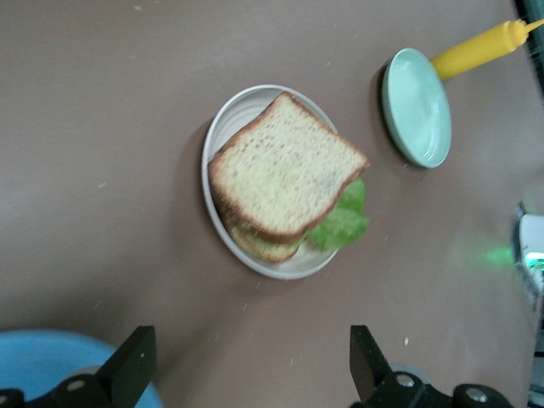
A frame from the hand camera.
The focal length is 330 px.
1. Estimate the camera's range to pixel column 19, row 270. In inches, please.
Approximately 8.6 in.
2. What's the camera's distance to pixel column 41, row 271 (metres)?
Somewhere near 0.226 m.
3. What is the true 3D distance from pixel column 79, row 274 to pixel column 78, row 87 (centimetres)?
I get 14.5 cm.
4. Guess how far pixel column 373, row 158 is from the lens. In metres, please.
0.491 m.
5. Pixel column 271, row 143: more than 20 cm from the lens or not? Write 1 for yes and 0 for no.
1
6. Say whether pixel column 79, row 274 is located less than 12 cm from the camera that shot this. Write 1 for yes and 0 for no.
0
